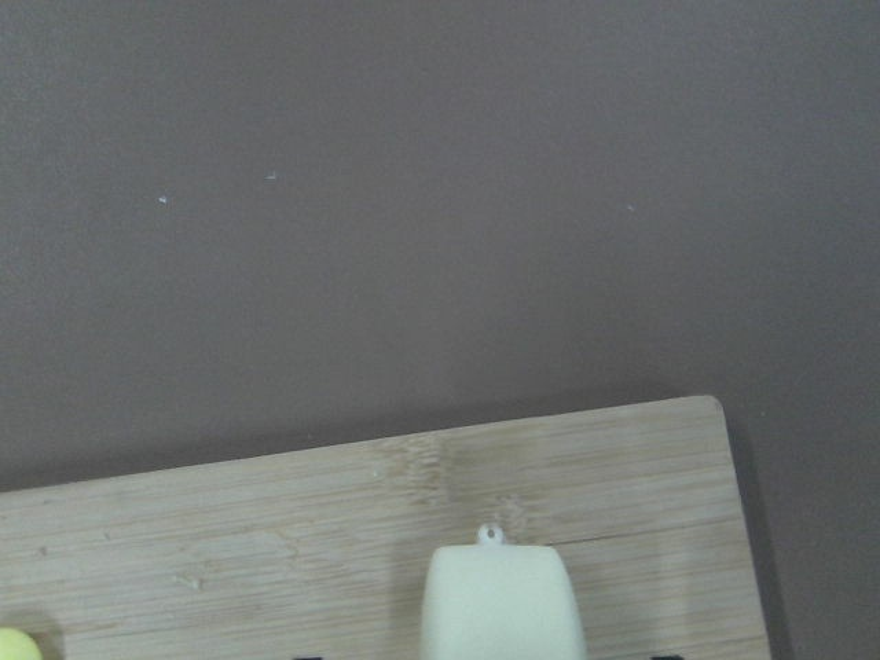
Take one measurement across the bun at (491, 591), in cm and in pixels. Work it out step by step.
True size ~ 3.4 cm
Edge pixels: (424, 591), (574, 591)
Size in pixels = 574 - 424 = 150 px
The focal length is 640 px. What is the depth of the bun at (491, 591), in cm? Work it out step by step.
Depth = focal length * true size / size in pixels = 640 * 3.4 / 150 = 14.5 cm
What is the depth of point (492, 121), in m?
0.206
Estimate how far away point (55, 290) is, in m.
0.204
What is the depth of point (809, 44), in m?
0.207
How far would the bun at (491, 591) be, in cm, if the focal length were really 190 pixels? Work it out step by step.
Depth = focal length * true size / size in pixels = 190 * 3.4 / 150 = 4.3 cm
